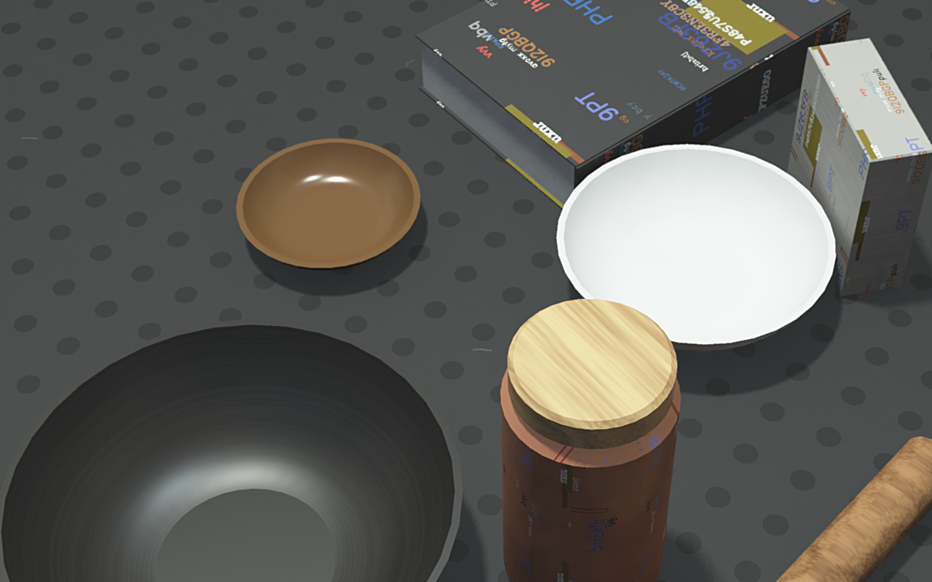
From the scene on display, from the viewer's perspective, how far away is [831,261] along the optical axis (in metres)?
0.711

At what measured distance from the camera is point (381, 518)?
0.650 meters

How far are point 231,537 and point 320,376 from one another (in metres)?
0.075

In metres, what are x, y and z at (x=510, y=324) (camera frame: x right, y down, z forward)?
(0.020, 0.015, 0.733)

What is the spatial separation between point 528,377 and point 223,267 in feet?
0.842

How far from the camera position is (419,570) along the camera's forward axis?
61.3 centimetres

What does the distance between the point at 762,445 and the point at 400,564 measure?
0.167m

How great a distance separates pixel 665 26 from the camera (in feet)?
2.683

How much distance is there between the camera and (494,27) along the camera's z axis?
821mm

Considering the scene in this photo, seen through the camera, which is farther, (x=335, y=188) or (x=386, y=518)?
(x=335, y=188)

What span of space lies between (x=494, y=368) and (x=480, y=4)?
21.8 cm

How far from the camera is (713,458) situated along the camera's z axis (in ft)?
2.230

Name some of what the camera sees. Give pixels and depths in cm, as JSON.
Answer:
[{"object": "bowl", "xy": [328, 204], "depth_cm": 78.3}, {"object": "jar", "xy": [587, 444], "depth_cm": 54.1}]

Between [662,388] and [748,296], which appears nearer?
[662,388]

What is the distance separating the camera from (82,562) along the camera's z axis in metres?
0.634

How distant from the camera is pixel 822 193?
739mm

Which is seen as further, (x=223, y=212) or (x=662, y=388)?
(x=223, y=212)

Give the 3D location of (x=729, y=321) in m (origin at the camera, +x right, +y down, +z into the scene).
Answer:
(0.119, 0.014, 0.725)
